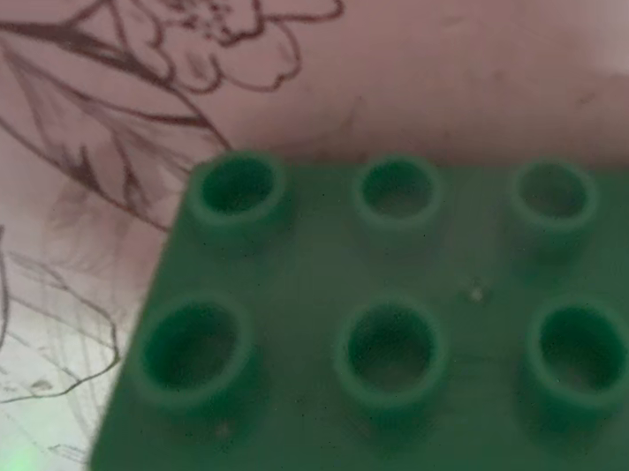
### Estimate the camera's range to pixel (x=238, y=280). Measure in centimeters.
6.6

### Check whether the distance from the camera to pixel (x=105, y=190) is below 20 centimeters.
yes

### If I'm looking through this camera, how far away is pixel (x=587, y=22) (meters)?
0.055

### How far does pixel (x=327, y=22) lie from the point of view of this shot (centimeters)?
6.2

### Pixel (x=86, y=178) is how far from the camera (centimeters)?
8.8

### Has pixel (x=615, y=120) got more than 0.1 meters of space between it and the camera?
no

